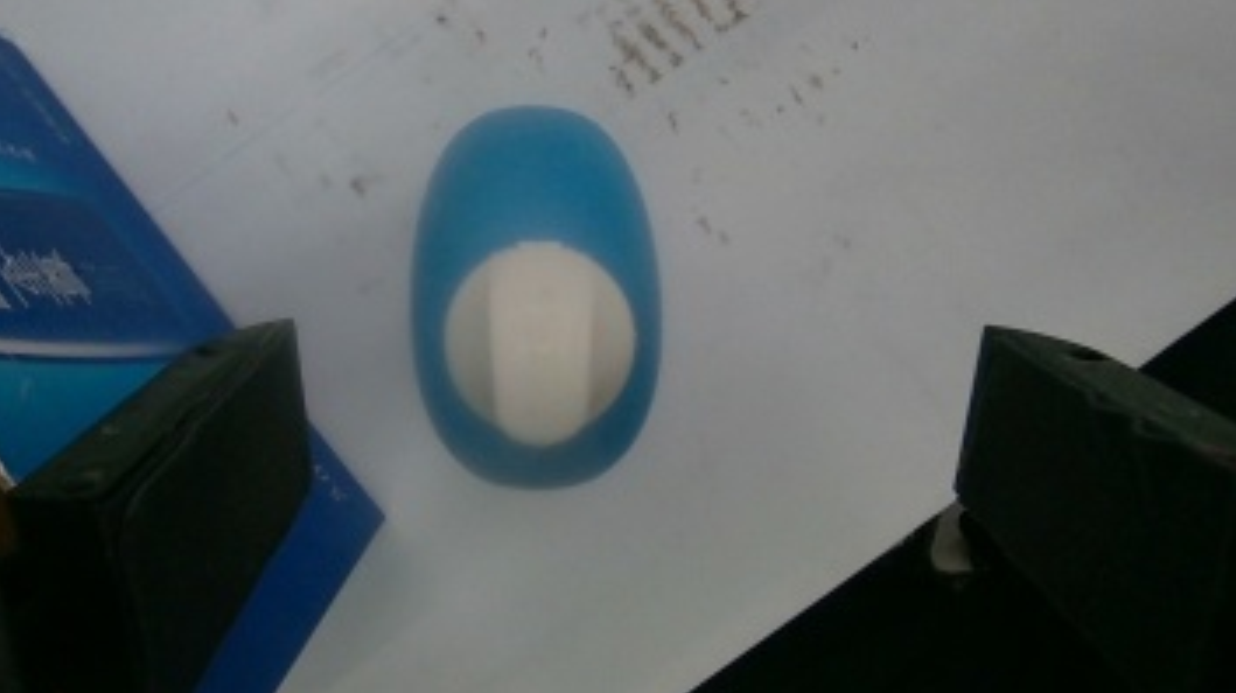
**Question:** How wide is the white flip cap, so I know how far to open the claw?
(A) 5.6 cm
(B) 3.2 cm
(C) 9.6 cm
**Answer:** B

